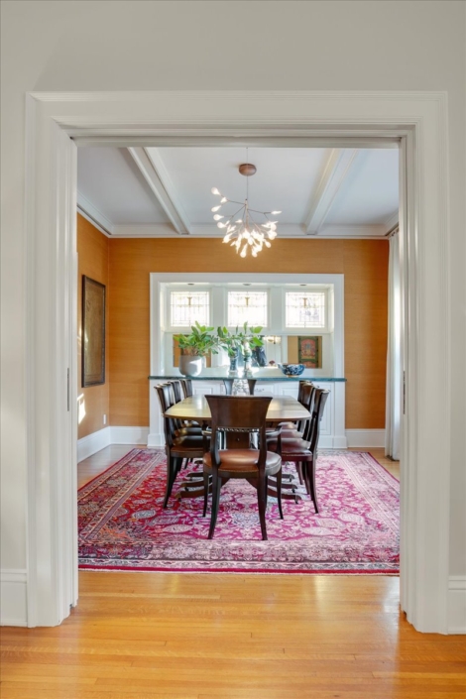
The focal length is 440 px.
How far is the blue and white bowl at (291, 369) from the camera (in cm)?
560.2
